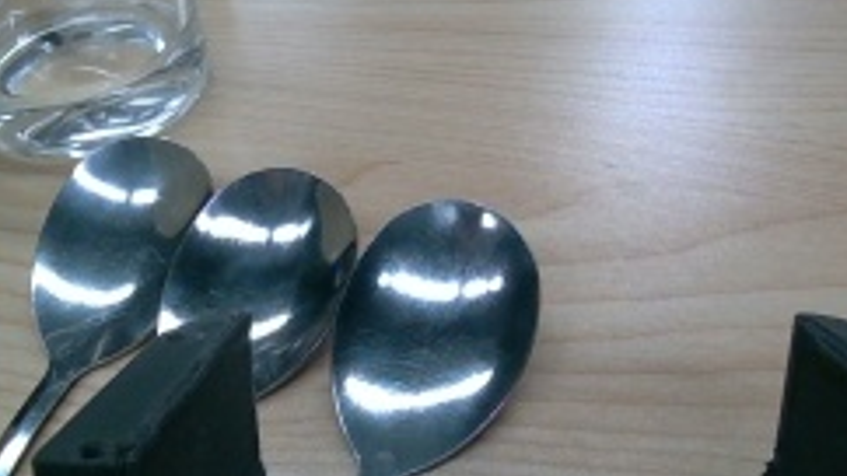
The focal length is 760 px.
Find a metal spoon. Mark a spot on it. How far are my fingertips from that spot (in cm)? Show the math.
Where the fingertips would meet: pixel (515, 369), depth ~ 11.2 cm
Metal spoon: pixel (264, 257), depth ~ 13.9 cm
Forward = object depth - fingertip depth = 13.9 - 11.2 = 2.7 cm
Right of the fingertips ~ -4.4 cm
Down from the fingertips ~ -1.9 cm
Straight-line distance = sqrt(forward**2 + right**2 + down**2) = sqrt(2.7**2 + (-4.4)**2 + (-1.9)**2) = 5.5 cm
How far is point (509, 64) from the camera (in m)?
0.21
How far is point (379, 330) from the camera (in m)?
0.13
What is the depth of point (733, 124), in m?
0.19
